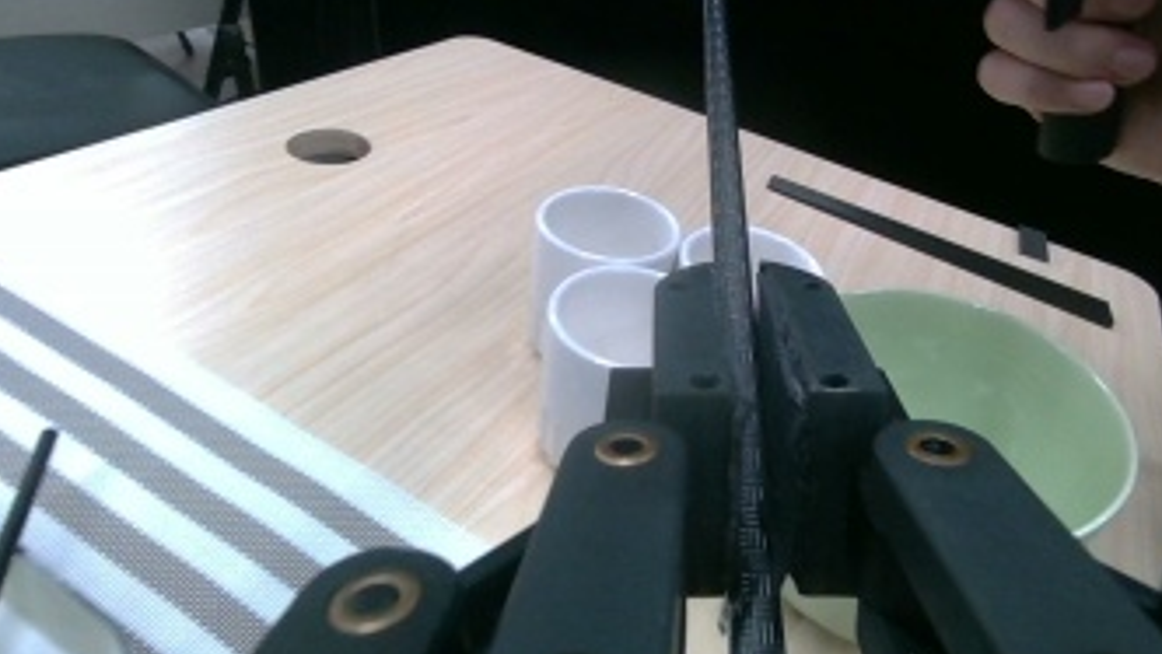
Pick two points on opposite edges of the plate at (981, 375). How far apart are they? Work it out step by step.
Actual size ≈ 11.0 cm
Edges: (868, 293), (1133, 487)
Size in the image = √((1133 - 868)² + (487 - 293)²) = 328 px
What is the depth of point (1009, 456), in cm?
28.3
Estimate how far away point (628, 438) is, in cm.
7.0
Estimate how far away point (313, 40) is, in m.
1.457
